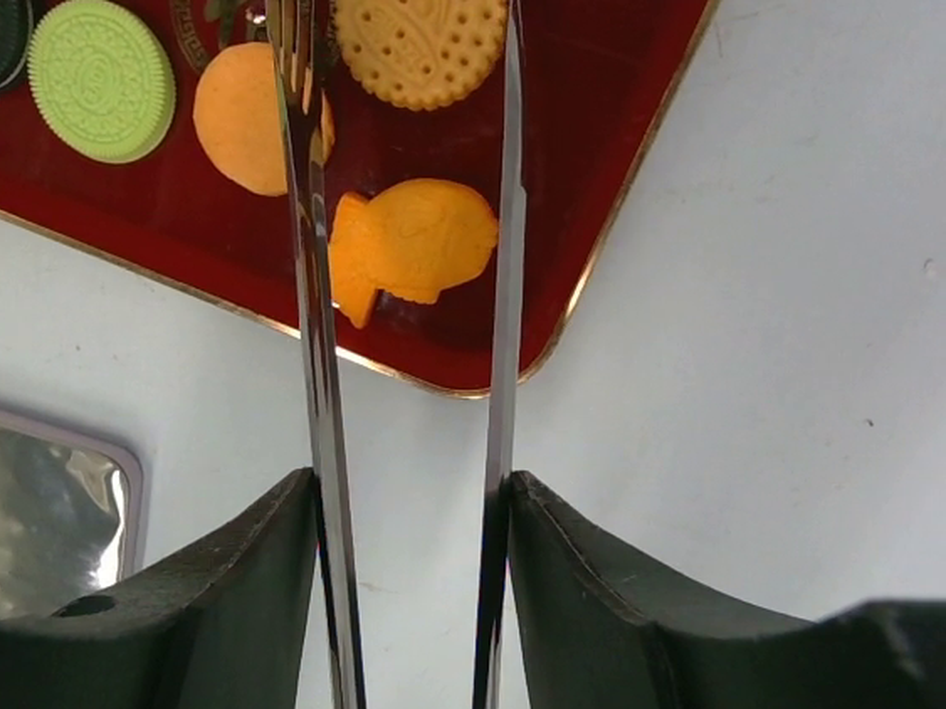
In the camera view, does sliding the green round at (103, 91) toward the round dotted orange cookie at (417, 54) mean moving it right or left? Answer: Right.
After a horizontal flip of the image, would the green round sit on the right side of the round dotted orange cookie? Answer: Yes.
